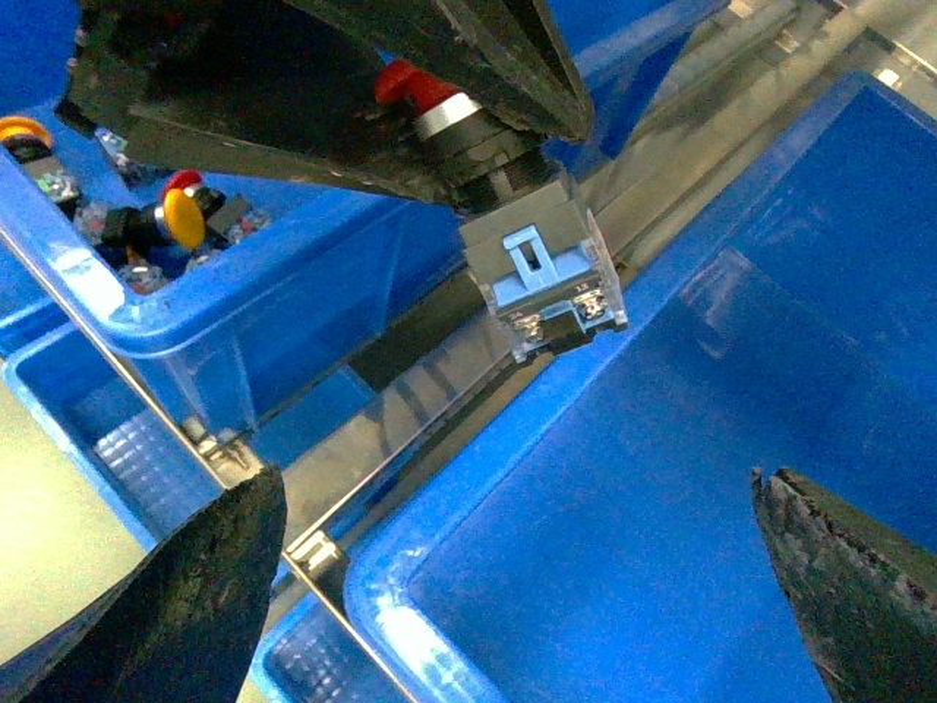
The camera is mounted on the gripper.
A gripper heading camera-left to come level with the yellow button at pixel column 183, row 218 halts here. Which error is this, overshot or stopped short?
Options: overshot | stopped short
stopped short
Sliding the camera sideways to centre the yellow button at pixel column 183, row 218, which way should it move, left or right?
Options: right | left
left
